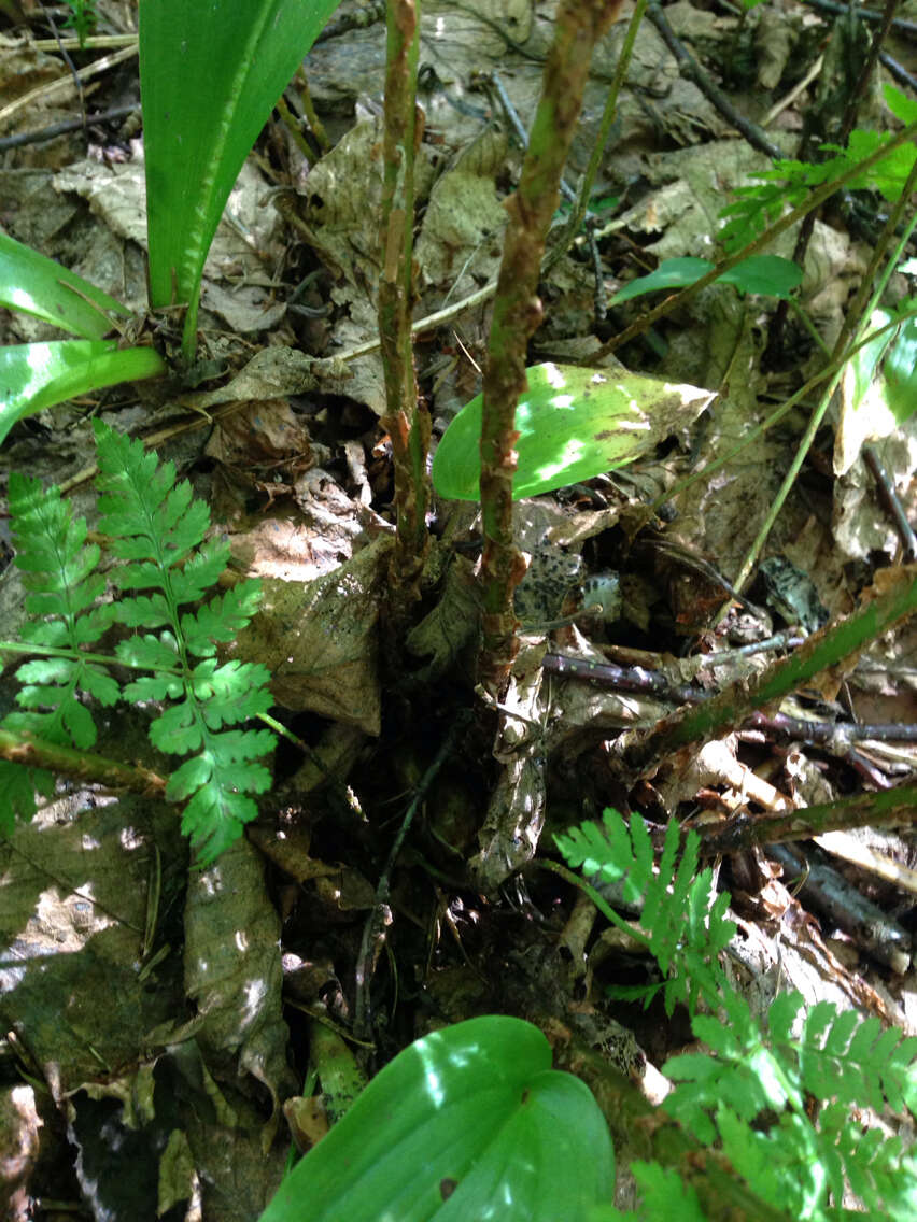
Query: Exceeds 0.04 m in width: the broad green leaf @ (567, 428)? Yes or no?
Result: No
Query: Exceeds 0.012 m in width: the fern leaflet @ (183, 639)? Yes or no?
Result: Yes
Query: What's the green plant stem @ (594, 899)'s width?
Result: Approximately 0.002 m
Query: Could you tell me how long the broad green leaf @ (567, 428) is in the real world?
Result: Approximately 0.070 m
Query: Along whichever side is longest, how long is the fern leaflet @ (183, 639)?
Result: Approximately 0.089 m
